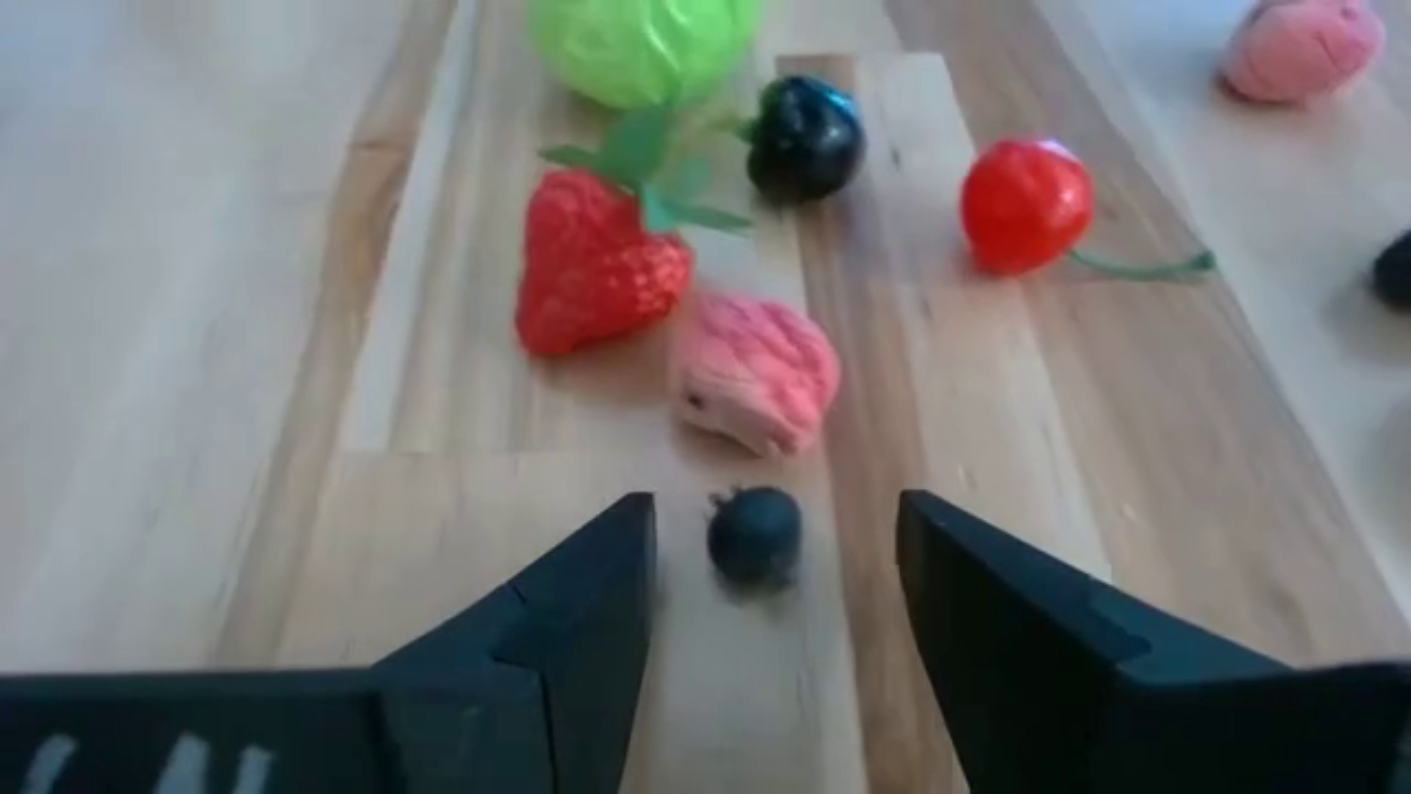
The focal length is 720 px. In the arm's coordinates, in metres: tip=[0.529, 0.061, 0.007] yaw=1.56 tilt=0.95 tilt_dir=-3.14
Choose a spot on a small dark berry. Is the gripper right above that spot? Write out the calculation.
Small dark berry: pixel (752, 537)
Spot straight below the gripper: (787, 518)
Error right in the picture: about -0.006 m
Error up in the picture: about -0.004 m
Picture right, in the arm's axes = (cos(yaw), sin(yaw)) = (cos(1.56), sin(1.56)) = (0.011, 1.000)
Picture up, in the arm's axes = (-sin(yaw), cos(yaw)) = (-1.000, 0.011)
Move = error right * picture right + error up * picture up = -0.006 * (0.011, 1.000) + (-0.004) * (-1.000, 0.011) = (0.004, -0.006) m
Goal = tip + move = (0.529, 0.061) + (0.004, -0.006) = (0.533, 0.055) m
Distance to move = sqrt(0.004^2 + (-0.006)^2) = 0.007 m
Lined up (within 0.02 m)? 0.007 < 0.02, so yes
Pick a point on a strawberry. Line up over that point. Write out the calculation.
Strawberry: pixel (596, 261)
Spot straight below the gripper: (787, 518)
Error right in the picture: about -0.030 m
Error up in the picture: about 0.039 m
Picture right, in the arm's axes = (cos(yaw), sin(yaw)) = (cos(1.56), sin(1.56)) = (0.011, 1.000)
Picture up, in the arm's axes = (-sin(yaw), cos(yaw)) = (-1.000, 0.011)
Move = error right * picture right + error up * picture up = -0.030 * (0.011, 1.000) + 0.039 * (-1.000, 0.011) = (-0.039, -0.030) m
Goal = tip + move = (0.529, 0.061) + (-0.039, -0.030) = (0.490, 0.031) m
Distance to move = sqrt((-0.039)^2 + (-0.030)^2) = 0.049 m
Lined up already (within 0.02 m)? 0.049 >= 0.02, so no
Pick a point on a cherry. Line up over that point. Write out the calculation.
Cherry: pixel (1030, 204)
Spot straight below the gripper: (787, 518)
Error right in the picture: about 0.047 m
Error up in the picture: about 0.059 m
Picture right, in the arm's axes = (cos(yaw), sin(yaw)) = (cos(1.56), sin(1.56)) = (0.011, 1.000)
Picture up, in the arm's axes = (-sin(yaw), cos(yaw)) = (-1.000, 0.011)
Move = error right * picture right + error up * picture up = 0.047 * (0.011, 1.000) + 0.059 * (-1.000, 0.011) = (-0.058, 0.048) m
Goal = tip + move = (0.529, 0.061) + (-0.058, 0.048) = (0.471, 0.109) m
Distance to move = sqrt((-0.058)^2 + 0.048^2) = 0.075 m
Lined up already (within 0.02 m)? 0.075 >= 0.02, so no
